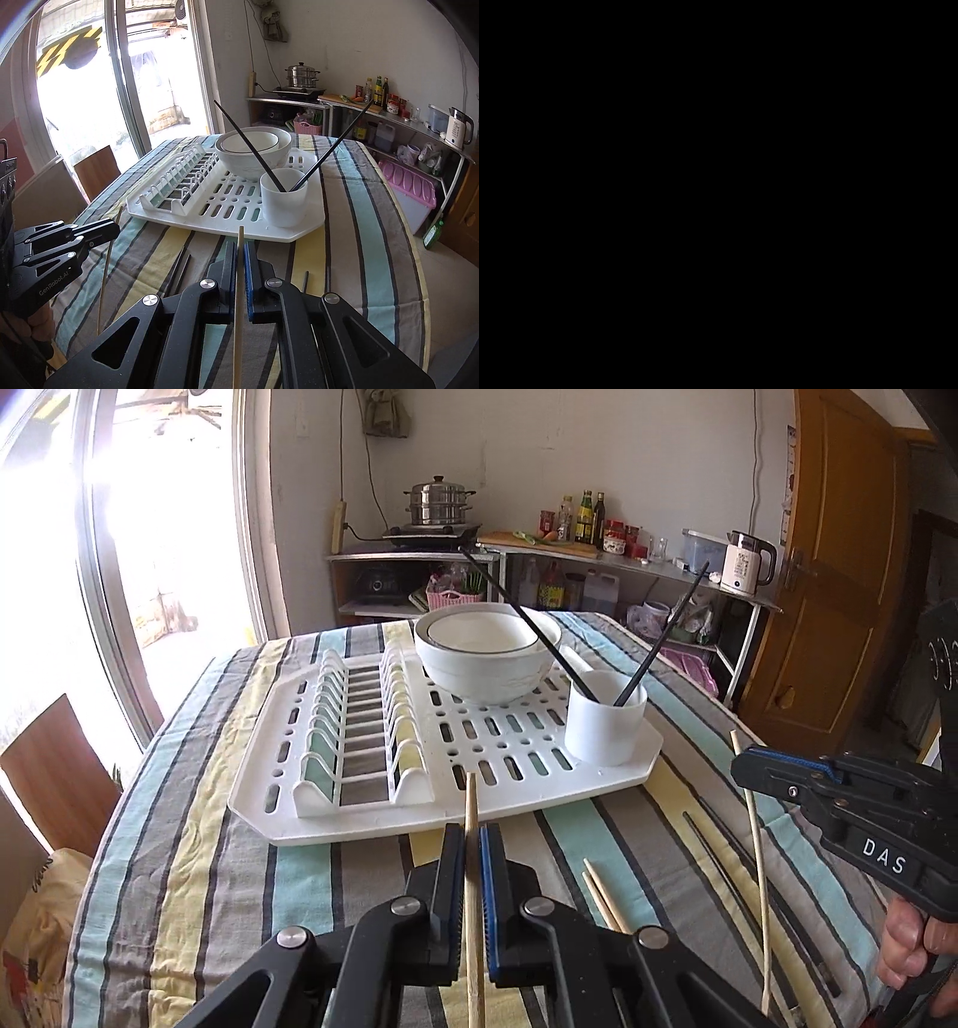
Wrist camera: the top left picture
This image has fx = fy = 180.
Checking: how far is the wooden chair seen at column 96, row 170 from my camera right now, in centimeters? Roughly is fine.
90 cm.
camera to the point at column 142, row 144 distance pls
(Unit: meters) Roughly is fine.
1.14 m.
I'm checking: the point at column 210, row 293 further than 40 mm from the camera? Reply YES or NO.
YES.
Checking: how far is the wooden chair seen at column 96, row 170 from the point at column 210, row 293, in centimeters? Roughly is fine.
124 cm.
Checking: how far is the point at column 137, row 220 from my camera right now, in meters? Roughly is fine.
0.33 m.
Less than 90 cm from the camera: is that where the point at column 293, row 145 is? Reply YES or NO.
YES.
